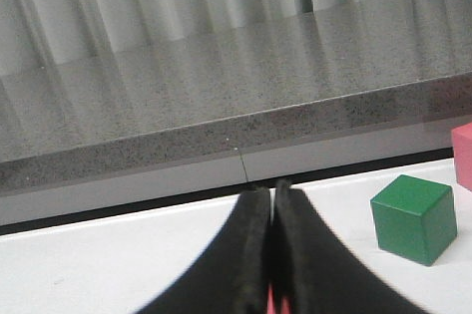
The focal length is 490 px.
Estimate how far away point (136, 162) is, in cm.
57.6
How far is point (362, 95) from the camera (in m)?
0.53
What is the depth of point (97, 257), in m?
0.52
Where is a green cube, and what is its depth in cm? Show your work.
Pixel: (413, 210)
Opposite edges: (372, 208), (456, 230)
Apparent span = √((456 - 372)² + (230 - 208)²) = 87 px
Physical span ≈ 7.4 cm
Depth = focal length × physical span / apparent span = 490 × 7.4 / 87 = 41.7 cm
